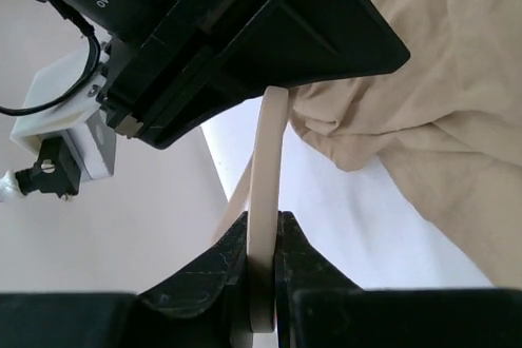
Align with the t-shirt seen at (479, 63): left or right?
Right, judging by the image.
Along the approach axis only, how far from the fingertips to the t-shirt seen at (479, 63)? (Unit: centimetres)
Estimated 13.6cm.
